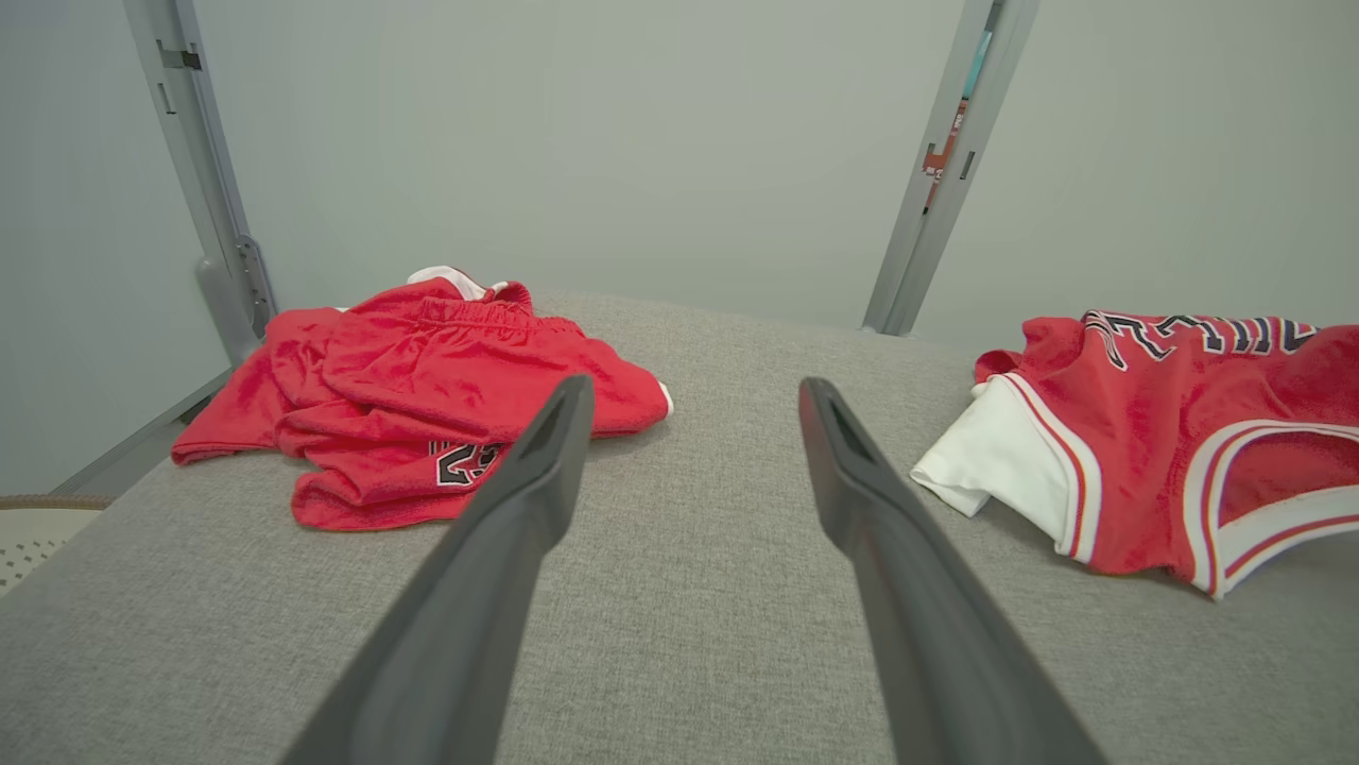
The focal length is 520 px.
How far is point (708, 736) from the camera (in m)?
0.176
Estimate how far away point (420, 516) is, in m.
0.233
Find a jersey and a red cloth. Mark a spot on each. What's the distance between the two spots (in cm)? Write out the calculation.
Jersey: pixel (1158, 431), depth ≈ 26.6 cm
Red cloth: pixel (431, 402), depth ≈ 25.7 cm
Gap in the image plane ≈ 37.7 cm
Depth gap = 26.6 − 25.7 = 0.9 cm
Distance = √(gap in the image plane² + depth gap²) = √(37.7² + 0.9²) = 37.7 cm
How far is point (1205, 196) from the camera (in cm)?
63.5
